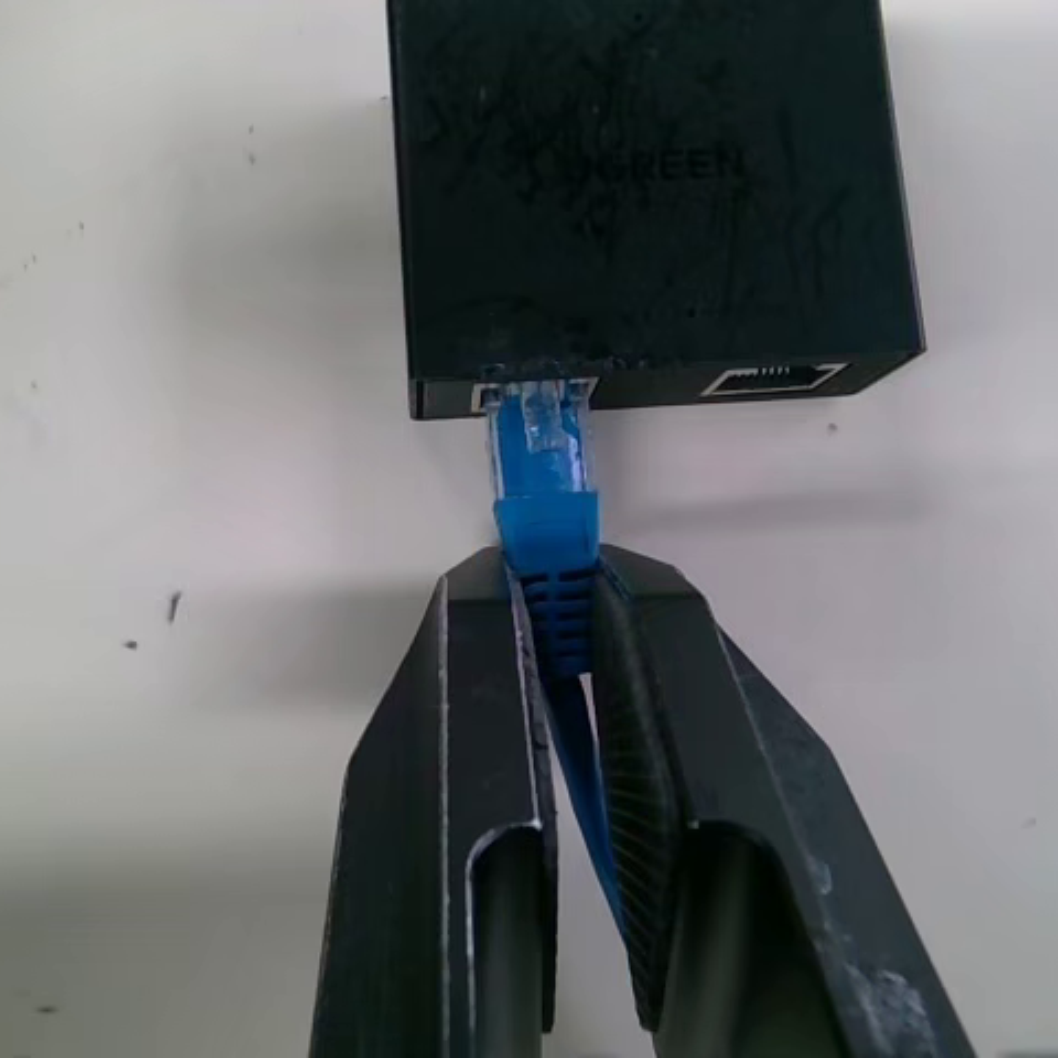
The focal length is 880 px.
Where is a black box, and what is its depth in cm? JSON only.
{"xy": [651, 188], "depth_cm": 8.7}
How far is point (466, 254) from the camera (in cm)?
8.6
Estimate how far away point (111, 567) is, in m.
0.107
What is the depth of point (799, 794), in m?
0.062
